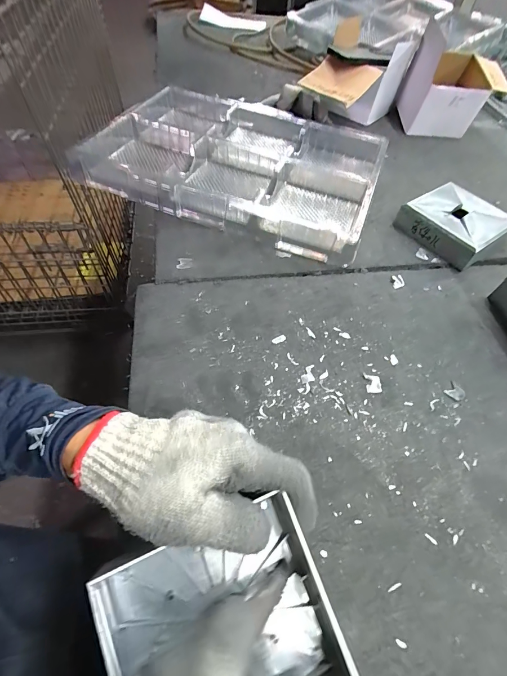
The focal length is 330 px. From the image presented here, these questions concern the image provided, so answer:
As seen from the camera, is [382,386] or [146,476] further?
[382,386]

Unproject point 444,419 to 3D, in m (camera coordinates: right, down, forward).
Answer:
(0.204, 0.088, 0.352)

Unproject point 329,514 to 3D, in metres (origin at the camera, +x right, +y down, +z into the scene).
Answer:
(0.067, 0.157, 0.292)

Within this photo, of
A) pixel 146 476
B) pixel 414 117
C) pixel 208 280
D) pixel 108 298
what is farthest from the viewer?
pixel 108 298

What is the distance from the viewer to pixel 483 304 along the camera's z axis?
0.457 meters

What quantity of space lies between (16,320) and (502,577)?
4.321ft

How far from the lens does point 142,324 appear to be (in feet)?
1.308

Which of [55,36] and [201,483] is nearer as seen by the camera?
[201,483]

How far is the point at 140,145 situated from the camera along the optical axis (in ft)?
1.982

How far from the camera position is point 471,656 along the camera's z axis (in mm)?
244

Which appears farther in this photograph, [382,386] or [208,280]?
[208,280]

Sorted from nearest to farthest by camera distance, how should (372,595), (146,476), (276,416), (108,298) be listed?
(146,476)
(372,595)
(276,416)
(108,298)

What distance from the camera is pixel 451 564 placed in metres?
0.276

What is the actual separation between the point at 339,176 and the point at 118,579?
1.859 ft

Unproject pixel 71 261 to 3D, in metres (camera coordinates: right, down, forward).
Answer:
(-0.532, -0.224, 0.962)

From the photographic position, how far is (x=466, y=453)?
332 millimetres

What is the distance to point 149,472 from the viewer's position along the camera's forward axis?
0.209 metres

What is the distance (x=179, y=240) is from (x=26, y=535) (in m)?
0.411

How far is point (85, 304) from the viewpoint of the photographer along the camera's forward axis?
114.1 cm

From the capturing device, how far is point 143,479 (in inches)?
8.15

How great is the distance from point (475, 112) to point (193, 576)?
91.8cm

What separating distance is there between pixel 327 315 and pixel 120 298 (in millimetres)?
923

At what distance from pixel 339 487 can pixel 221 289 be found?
0.269 metres
